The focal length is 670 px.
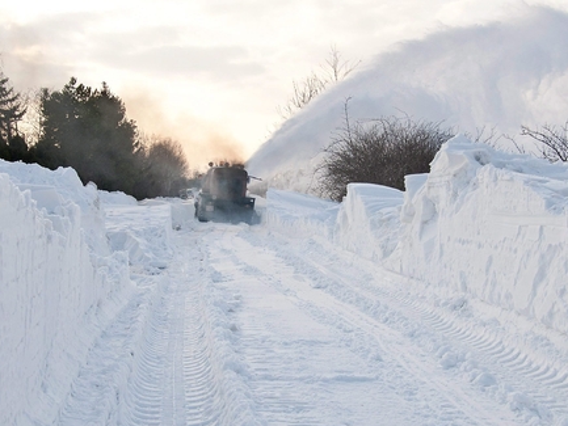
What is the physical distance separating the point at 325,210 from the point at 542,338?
19.2m

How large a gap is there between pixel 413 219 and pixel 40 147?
79.3ft

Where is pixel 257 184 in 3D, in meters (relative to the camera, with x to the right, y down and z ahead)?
(-2.02, -2.21, 52.10)

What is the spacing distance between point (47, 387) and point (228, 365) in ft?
6.02

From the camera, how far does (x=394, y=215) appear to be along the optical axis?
15972 millimetres

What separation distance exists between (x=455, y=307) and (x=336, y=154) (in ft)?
71.9

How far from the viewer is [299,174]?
156 ft

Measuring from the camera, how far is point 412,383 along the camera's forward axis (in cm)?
622

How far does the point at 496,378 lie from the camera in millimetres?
6322

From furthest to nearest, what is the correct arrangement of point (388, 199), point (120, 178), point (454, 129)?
point (120, 178) > point (454, 129) > point (388, 199)

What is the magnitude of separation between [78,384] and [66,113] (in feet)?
101

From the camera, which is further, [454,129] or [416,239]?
[454,129]

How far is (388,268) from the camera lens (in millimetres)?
13924

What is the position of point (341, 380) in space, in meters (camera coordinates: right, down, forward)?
(0.55, 1.59, 6.32)

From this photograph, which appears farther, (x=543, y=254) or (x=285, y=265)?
(x=285, y=265)

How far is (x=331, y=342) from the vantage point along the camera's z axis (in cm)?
784

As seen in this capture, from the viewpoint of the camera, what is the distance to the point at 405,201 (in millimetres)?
13635

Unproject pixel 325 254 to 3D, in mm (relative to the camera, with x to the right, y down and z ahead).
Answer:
(1077, 1078, 17252)

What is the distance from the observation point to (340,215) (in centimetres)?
1938

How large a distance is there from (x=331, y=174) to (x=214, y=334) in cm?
2544

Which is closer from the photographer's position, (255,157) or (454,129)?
(255,157)

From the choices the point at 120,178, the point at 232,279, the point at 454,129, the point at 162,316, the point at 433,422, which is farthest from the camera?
the point at 120,178

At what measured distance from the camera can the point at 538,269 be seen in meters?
8.14
